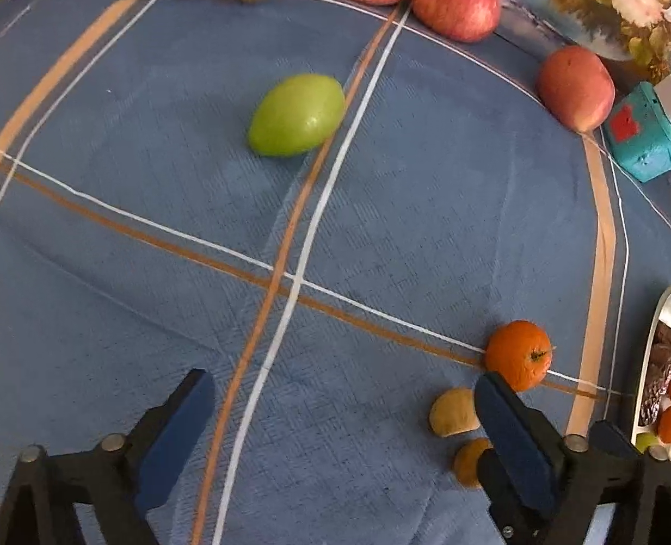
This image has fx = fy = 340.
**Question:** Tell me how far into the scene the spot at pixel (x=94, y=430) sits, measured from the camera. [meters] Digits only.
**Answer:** 0.110

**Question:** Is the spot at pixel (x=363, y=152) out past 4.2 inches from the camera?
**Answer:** Yes.

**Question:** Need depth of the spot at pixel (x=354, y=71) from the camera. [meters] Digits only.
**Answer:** 0.179

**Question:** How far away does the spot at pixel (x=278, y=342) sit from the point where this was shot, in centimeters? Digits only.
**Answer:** 13.8

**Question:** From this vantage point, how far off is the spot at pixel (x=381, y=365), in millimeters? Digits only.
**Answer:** 144

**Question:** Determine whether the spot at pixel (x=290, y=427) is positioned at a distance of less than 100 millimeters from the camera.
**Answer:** No.

